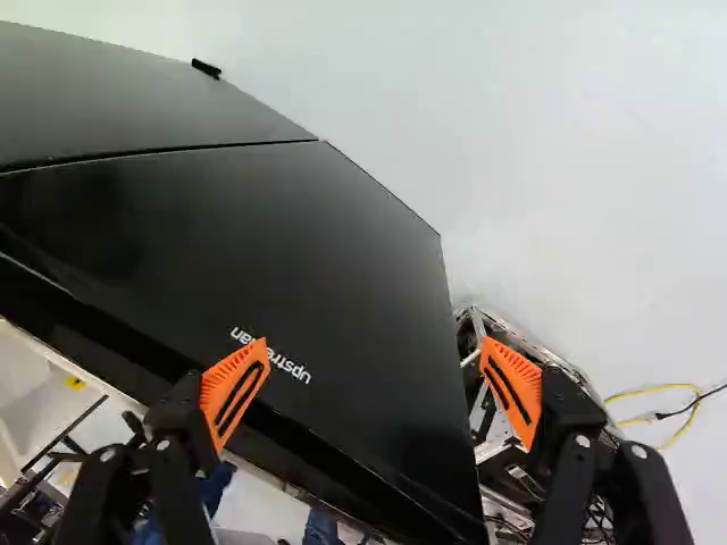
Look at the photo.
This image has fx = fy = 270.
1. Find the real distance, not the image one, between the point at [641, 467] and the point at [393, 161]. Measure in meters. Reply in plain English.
Estimated: 0.84 m.
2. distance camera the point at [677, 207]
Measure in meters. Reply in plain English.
About 0.75 m.
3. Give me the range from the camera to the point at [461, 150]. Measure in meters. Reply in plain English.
The point at [461, 150] sits about 0.77 m away.
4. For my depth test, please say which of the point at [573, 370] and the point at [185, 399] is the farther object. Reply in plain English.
The point at [573, 370] is more distant.
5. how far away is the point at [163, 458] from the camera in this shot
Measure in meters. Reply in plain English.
It's about 0.10 m away.
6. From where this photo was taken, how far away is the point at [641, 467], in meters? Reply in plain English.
Around 0.09 m.
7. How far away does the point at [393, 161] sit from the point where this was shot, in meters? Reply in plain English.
It's about 0.81 m away.
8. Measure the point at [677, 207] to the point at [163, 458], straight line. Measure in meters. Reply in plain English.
1.18 m or so.
